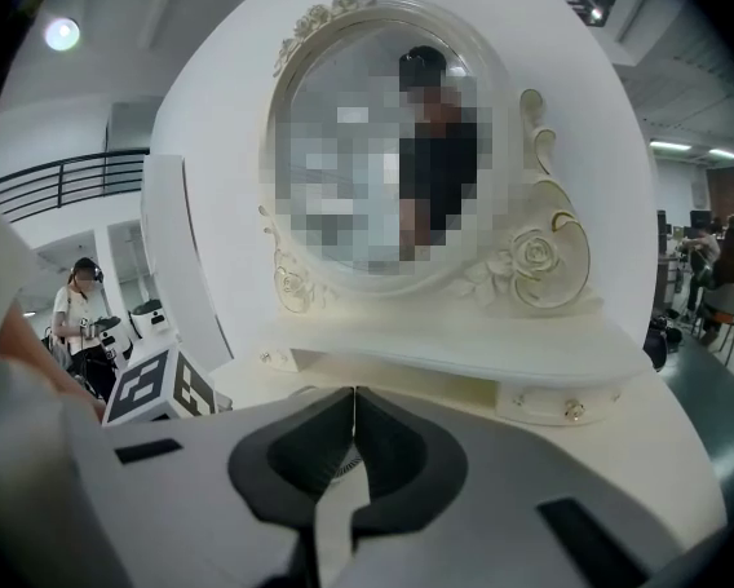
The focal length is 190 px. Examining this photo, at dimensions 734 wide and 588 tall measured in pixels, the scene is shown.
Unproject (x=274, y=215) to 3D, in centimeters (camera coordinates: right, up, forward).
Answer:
(-23.1, 19.9, 44.1)

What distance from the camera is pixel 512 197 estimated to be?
0.214 m

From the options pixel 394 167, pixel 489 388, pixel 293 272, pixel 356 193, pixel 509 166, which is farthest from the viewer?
pixel 293 272

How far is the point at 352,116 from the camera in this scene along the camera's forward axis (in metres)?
0.306

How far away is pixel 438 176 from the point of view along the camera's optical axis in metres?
0.273

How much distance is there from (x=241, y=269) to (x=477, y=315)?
2.459 ft

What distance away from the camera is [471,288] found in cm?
28.5

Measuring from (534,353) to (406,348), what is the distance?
164 millimetres

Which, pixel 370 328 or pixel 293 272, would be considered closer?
pixel 370 328

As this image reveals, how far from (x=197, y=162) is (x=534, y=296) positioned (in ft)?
4.447

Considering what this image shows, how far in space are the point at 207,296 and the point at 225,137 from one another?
35.25 inches

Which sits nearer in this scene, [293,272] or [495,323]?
[495,323]

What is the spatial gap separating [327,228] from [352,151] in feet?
0.547

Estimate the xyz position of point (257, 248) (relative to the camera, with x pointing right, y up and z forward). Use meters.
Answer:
(-0.334, 0.139, 0.541)

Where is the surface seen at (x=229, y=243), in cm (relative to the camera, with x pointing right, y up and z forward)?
(-53.5, 19.7, 65.0)

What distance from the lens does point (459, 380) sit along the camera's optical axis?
29.3 cm

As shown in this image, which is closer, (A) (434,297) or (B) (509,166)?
(B) (509,166)

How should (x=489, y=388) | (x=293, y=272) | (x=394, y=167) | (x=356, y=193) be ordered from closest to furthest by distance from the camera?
(x=489, y=388) < (x=394, y=167) < (x=356, y=193) < (x=293, y=272)

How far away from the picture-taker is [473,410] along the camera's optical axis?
22.9 centimetres

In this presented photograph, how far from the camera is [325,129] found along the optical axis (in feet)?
1.124

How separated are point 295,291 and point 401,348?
0.332 metres

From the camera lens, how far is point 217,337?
103.2 cm

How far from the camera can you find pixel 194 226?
88.0cm
